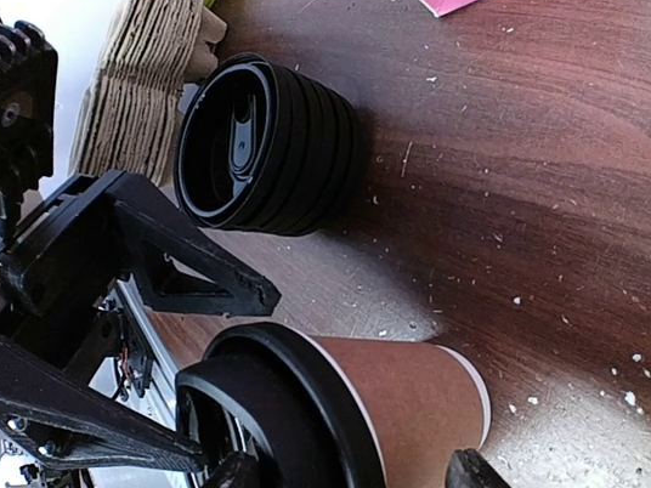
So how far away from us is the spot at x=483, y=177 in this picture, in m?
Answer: 0.170 m from the camera.
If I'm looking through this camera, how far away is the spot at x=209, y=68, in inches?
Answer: Around 14.7 in.
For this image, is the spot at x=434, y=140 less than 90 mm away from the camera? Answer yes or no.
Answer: no
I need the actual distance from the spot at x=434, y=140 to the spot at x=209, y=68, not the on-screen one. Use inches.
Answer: My estimate is 10.9 in.
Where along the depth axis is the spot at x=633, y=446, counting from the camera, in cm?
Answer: About 10.9 cm from the camera.
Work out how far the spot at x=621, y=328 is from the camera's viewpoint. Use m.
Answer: Roughly 0.121 m from the viewpoint.
